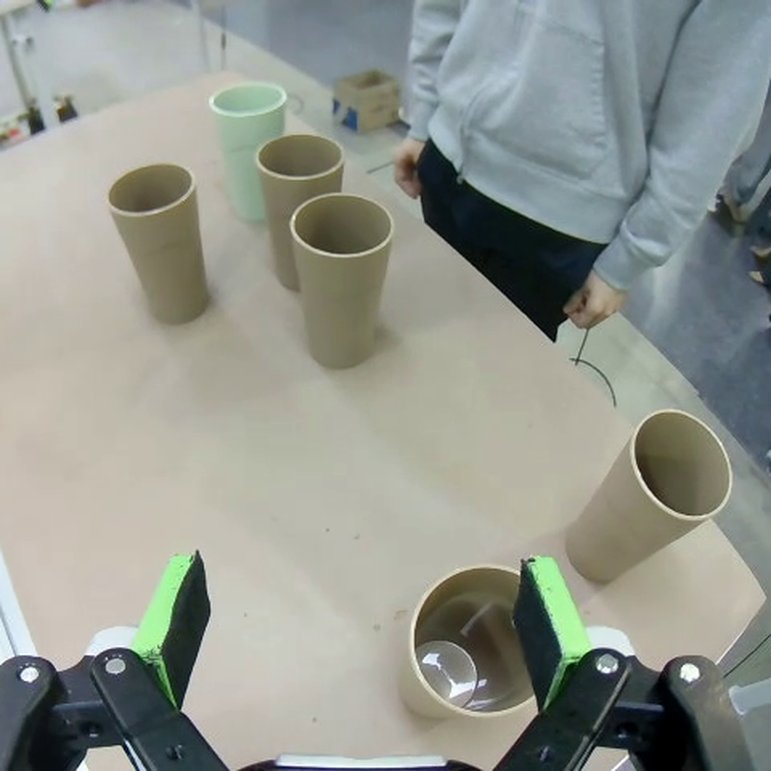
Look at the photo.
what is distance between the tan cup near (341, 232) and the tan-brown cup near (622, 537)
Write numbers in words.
thirty-six centimetres
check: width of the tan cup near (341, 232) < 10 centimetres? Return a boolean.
true
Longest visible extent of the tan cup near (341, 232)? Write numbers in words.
seventeen centimetres
